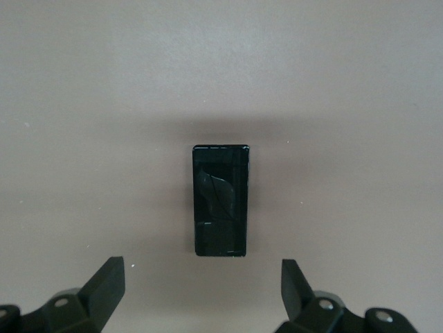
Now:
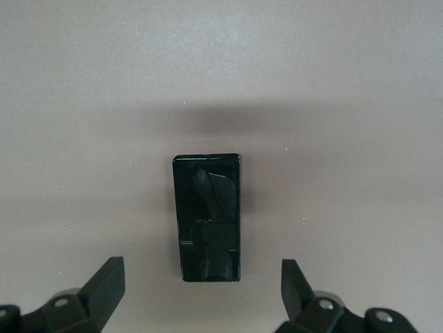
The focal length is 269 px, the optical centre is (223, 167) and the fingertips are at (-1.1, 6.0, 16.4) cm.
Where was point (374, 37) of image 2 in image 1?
[361, 51]
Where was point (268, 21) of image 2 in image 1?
[276, 36]
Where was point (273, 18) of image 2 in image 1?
[279, 34]
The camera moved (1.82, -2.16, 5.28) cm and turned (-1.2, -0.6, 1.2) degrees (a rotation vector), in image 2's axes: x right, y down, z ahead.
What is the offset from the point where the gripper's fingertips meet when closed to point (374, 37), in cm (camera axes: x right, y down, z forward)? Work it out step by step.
Same point in image 1: (361, 51)
Lens distortion: small, but the parallax is too slight for a reliable depth
Estimated depth ≈ 25.5 cm
Right of the camera ≈ 14.5 cm
Down from the camera ≈ -12.5 cm
From the fingertips = (right, down, depth) - fingertips = (14.5, -12.5, 25.5) - (-1.1, 6.0, 16.4) = (15.6, -18.5, 9.1) cm
Between the fingers? no
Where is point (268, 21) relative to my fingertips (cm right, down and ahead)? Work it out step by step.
Same point in image 1: (276, 36)
Lens distortion: small
Without the rotation = (276, 36) rotated by (1.2, 0.6, -1.2) degrees = (277, 28)
Disparity in x = 277 - 268 = 9 px, too small to triangulate
Estimated depth ≈ 25.0 cm
Right of the camera ≈ 4.3 cm
Down from the camera ≈ -13.7 cm
From the fingertips = (right, down, depth) - fingertips = (4.3, -13.7, 25.0) - (-1.1, 6.0, 16.4) = (5.4, -19.7, 8.6) cm
Between the fingers? no
